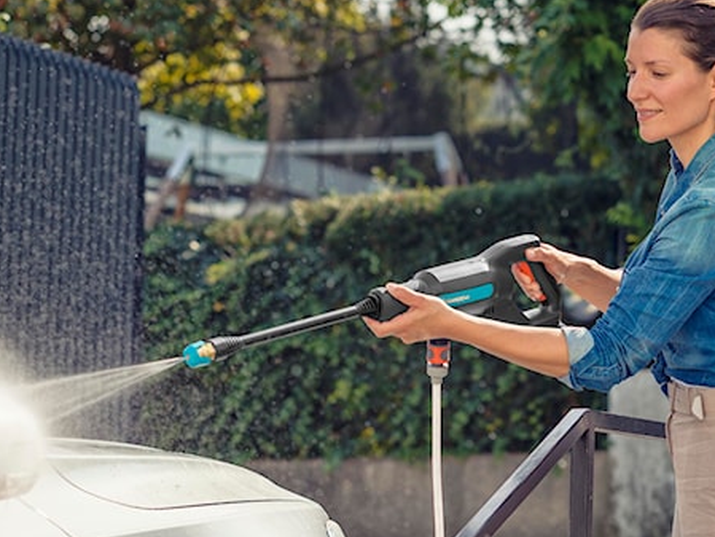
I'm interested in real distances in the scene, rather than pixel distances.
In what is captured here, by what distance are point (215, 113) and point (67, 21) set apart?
10406 mm

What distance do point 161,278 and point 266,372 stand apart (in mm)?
1034

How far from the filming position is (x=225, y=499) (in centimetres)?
297

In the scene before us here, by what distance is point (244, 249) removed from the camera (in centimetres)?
1048

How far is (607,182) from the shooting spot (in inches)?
375

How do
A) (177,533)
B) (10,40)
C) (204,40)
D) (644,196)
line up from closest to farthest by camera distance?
1. (177,533)
2. (10,40)
3. (644,196)
4. (204,40)

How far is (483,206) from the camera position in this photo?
9855mm

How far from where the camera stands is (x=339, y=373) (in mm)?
10069

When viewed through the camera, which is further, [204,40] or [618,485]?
[204,40]

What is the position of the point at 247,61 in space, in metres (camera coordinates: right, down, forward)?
(-1.09, -2.05, 14.90)

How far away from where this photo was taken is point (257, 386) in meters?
10.2

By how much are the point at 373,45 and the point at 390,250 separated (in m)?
5.74

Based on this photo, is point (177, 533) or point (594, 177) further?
point (594, 177)

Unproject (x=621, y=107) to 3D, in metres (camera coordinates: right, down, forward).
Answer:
(1.59, -0.97, 9.08)

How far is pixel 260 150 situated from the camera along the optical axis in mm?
21357

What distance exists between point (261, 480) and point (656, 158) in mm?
6124

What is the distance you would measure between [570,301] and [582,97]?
5323mm

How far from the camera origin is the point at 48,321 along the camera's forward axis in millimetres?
7181

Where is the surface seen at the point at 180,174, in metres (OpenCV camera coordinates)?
(-1.89, -1.00, 16.07)

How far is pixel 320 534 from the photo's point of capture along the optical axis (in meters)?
3.21

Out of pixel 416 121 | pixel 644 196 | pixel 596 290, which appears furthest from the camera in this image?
pixel 416 121

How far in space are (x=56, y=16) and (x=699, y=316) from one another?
369 inches

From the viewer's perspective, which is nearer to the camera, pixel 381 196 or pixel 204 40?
pixel 381 196
